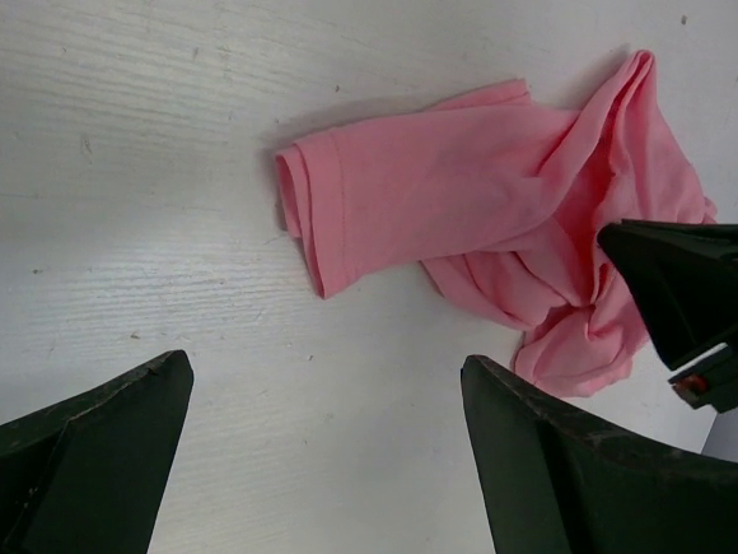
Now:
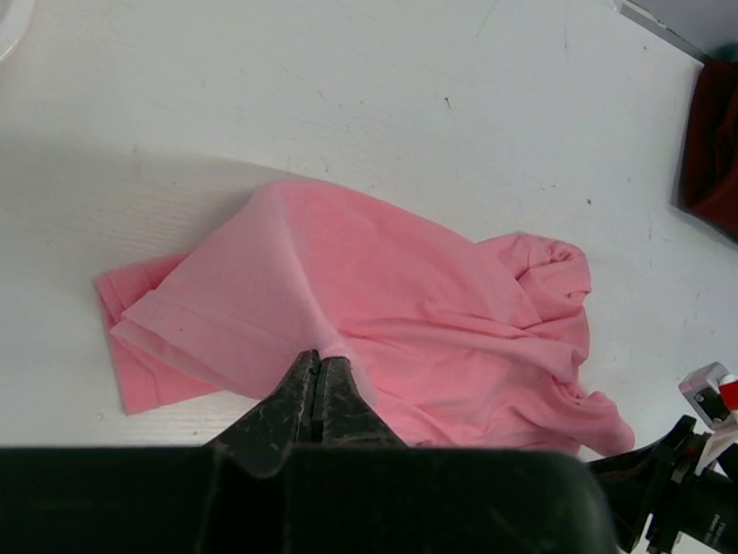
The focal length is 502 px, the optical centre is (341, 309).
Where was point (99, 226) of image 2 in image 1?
out of view
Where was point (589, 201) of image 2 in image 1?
[684, 21]
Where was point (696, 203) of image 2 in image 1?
out of view
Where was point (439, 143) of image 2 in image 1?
out of view
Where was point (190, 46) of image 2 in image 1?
out of view
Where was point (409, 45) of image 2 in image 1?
out of view
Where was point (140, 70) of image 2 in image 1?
out of view
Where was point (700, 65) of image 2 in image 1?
out of view
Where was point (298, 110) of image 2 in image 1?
out of view
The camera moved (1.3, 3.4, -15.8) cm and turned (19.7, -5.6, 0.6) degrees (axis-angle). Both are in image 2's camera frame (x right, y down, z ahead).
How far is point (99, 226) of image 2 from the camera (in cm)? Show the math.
Same point in image 1: out of view, so can't triangulate
Estimated depth ≈ 32.8 cm
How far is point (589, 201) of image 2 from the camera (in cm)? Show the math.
Same point in image 1: (684, 21)
Lens distortion: small
Corrected for the turn = (684, 21) rotated by (-19.7, 5.6, -0.6) degrees = (709, 204)
Disparity in x = 709 - 589 = 120 px
Pixels from centre = 709 - 341 = 368 px
Depth = (focal length * move right - pixels from centre * move ahead) / disparity = (502 * 1.3 - 368 * (-15.8)) / 120 = (652.6 - (-5814.4)) / 120 = 6467 / 120 = 53.9 cm
